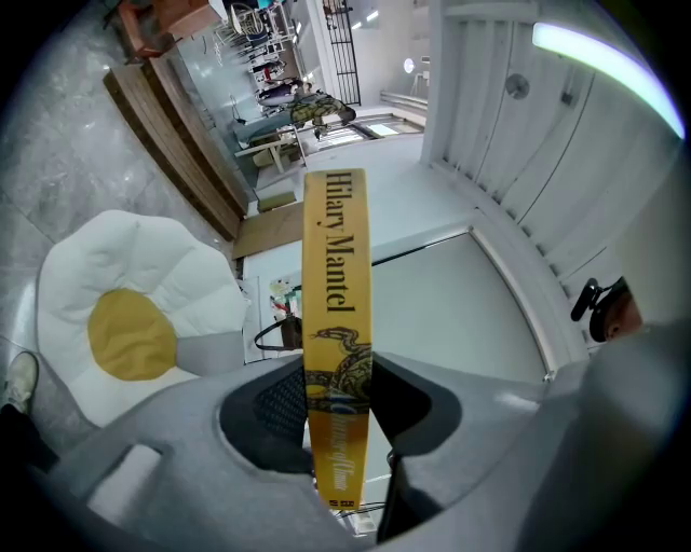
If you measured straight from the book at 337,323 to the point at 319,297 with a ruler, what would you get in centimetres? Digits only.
2
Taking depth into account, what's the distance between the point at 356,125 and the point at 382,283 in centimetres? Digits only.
520
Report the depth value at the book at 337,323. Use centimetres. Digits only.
9
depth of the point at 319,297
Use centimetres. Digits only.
9
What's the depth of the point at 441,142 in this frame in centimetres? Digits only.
162
